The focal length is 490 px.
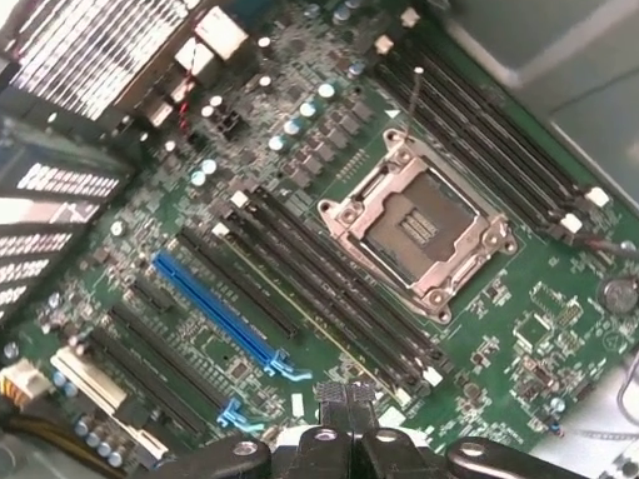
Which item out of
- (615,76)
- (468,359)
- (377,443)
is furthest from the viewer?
(468,359)

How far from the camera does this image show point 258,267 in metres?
0.293

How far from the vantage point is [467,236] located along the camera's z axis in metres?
0.287

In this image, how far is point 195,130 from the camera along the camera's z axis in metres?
0.275

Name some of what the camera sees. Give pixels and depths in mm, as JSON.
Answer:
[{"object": "board", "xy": [294, 166], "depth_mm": 292}, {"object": "square metal-framed socket", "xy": [417, 223], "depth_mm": 292}]

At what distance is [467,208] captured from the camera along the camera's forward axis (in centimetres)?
28.9

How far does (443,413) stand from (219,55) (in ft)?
0.797

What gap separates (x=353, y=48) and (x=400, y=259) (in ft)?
0.416

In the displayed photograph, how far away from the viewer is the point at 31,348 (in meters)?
0.299

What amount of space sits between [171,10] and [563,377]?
29.9 centimetres

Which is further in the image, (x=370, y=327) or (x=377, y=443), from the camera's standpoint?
(x=370, y=327)

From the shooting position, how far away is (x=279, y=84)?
290 millimetres

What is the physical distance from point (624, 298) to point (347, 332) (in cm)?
16.4

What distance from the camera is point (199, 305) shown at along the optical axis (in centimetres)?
28.7

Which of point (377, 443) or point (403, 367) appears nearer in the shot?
point (377, 443)

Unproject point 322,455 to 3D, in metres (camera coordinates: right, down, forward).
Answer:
(0.000, 0.043, 0.097)

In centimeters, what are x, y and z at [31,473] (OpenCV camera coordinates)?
(-15.6, 12.7, 26.2)

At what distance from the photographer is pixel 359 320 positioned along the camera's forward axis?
0.963ft
